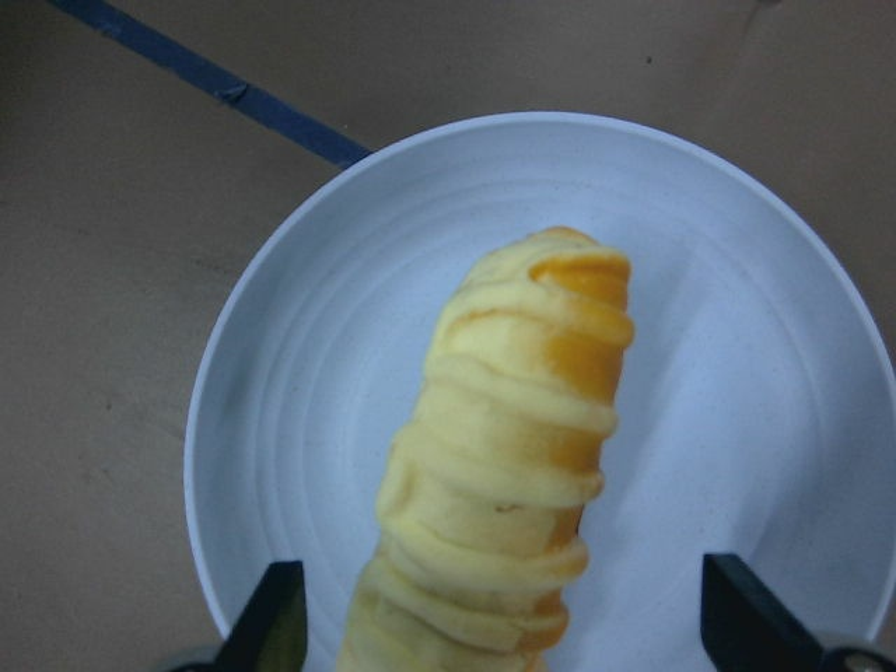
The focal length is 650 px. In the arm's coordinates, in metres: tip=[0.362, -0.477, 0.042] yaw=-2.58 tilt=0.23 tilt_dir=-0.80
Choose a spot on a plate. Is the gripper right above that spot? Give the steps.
Plate: at (751, 448)
Where the gripper would land: (500, 574)
Error right in the picture ≈ 0.077 m
Error up in the picture ≈ 0.028 m
Picture right, in the arm's axes = (cos(yaw), sin(yaw)) = (cos(-2.58), sin(-2.58)) = (-0.846, -0.533)
Picture up, in the arm's axes = (-sin(yaw), cos(yaw)) = (0.533, -0.846)
Move = error right * picture right + error up * picture up = 0.077 * (-0.846, -0.533) + 0.028 * (0.533, -0.846) = (-0.050, -0.065) m
Goal = tip + move = (0.362, -0.477) + (-0.050, -0.065) = (0.312, -0.542) m
Length of the move = sqrt((-0.050)^2 + (-0.065)^2) = 0.082 m
Lined up (within 0.02 m)? 0.082 >= 0.02, so no
